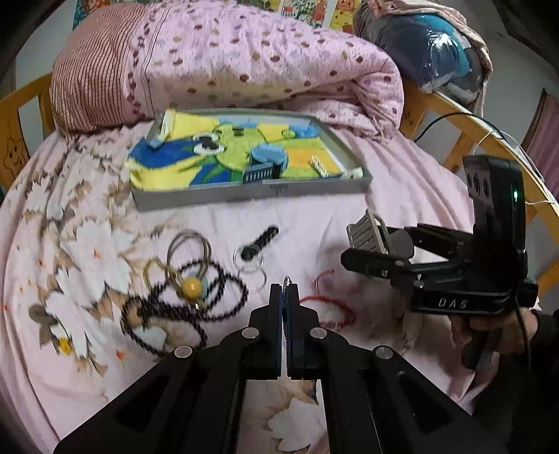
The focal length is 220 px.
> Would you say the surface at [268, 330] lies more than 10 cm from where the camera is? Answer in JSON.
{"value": false}
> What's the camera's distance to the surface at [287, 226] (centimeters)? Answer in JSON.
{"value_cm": 25.3}
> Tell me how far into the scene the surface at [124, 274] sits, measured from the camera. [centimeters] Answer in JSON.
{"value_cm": 17.0}
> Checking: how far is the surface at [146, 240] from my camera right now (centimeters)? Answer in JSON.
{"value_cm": 20.1}
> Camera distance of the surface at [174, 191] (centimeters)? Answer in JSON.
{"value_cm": 21.7}
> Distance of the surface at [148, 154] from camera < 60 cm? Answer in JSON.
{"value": true}
